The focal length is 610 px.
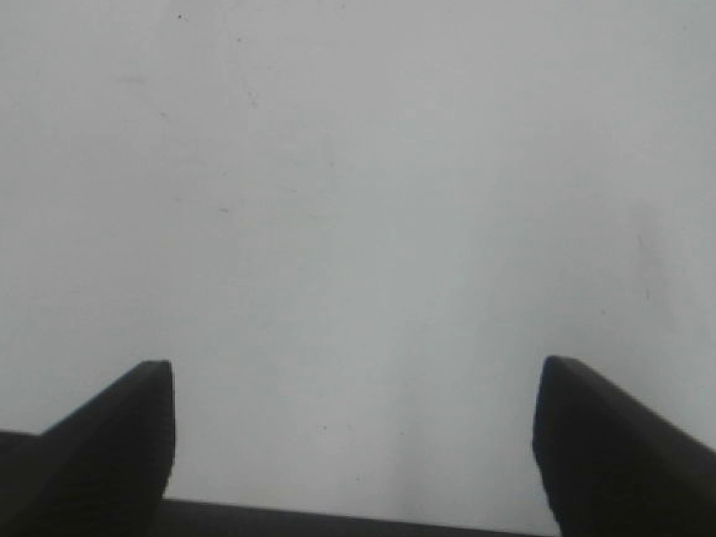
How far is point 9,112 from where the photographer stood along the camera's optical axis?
1.318ft

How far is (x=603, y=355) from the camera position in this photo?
0.365 meters

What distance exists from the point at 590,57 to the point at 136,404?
43.6cm

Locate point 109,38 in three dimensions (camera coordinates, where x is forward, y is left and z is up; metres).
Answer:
(0.427, 0.174, 0.161)

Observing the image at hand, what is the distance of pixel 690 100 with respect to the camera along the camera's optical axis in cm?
43.5

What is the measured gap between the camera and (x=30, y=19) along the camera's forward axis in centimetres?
42.9

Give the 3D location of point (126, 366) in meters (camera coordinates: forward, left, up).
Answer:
(0.350, 0.130, -0.055)

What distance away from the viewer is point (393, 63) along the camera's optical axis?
17.00 inches

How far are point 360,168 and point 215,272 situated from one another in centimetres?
11.5

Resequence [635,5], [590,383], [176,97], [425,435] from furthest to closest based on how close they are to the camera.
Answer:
[635,5], [176,97], [425,435], [590,383]

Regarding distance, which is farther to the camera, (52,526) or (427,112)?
(427,112)

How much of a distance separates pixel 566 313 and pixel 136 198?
273mm

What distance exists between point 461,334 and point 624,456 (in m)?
0.276

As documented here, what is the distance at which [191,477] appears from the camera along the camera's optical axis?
1.088ft

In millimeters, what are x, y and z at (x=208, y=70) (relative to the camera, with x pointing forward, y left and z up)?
(422, 103, 137)

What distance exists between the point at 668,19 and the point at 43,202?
18.08 inches

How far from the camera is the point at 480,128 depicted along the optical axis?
1.366 ft

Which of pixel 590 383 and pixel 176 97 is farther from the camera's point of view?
pixel 176 97

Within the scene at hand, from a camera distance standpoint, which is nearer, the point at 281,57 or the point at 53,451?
the point at 53,451

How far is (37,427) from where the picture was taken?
33.7 cm

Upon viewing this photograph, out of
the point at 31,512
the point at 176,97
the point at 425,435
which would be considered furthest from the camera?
the point at 176,97

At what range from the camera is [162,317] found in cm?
36.0

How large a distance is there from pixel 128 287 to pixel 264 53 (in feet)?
0.616
